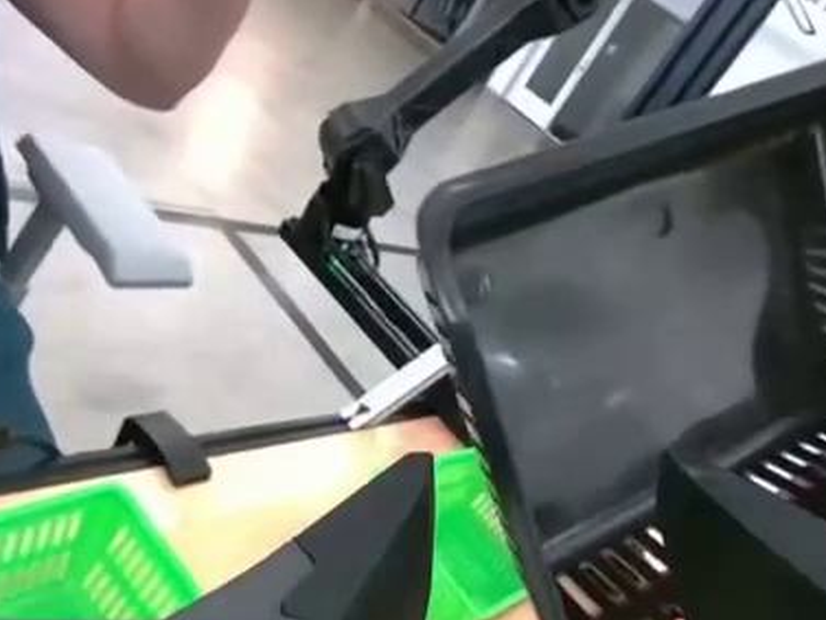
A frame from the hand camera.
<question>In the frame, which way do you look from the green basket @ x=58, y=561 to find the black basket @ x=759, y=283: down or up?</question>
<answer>up</answer>
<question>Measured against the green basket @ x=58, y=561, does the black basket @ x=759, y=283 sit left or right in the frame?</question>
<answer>right</answer>
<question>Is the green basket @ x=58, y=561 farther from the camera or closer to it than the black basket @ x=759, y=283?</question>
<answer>farther</answer>
